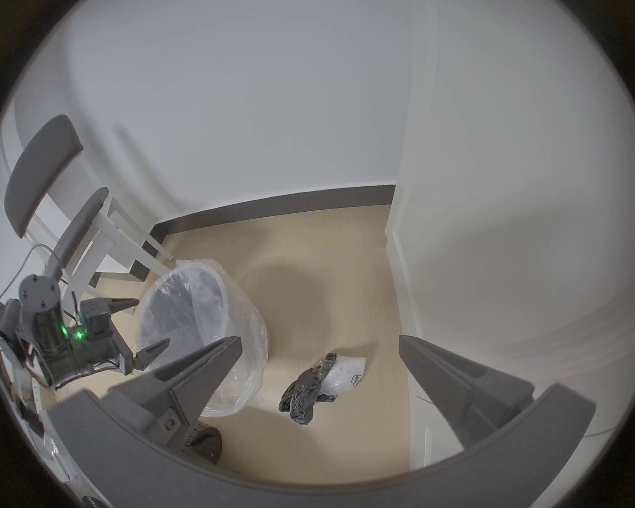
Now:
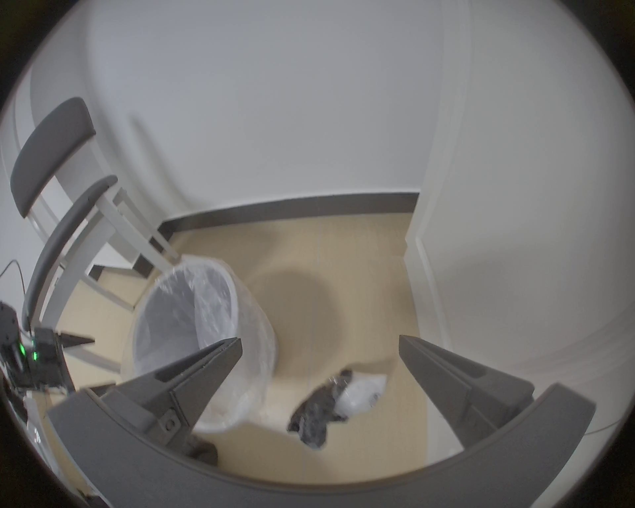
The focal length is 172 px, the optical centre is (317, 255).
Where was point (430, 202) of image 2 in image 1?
[404, 197]
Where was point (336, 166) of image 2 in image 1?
[317, 163]
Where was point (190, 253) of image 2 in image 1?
[184, 258]
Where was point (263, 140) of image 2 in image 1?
[245, 142]
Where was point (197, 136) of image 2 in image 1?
[182, 141]
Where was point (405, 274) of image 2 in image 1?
[386, 264]
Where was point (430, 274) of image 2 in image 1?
[404, 265]
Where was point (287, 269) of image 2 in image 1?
[276, 263]
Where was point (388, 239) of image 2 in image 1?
[370, 230]
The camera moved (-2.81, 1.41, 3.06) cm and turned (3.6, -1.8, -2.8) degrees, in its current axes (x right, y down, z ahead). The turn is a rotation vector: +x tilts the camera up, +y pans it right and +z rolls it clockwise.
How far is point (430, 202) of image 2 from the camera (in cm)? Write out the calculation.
Same point in image 1: (404, 197)
Lens distortion: too large to triangulate
Estimated depth ~ 26.7 cm
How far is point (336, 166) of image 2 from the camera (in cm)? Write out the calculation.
Same point in image 1: (317, 163)
Lens distortion: too large to triangulate
Estimated depth ~ 48.3 cm
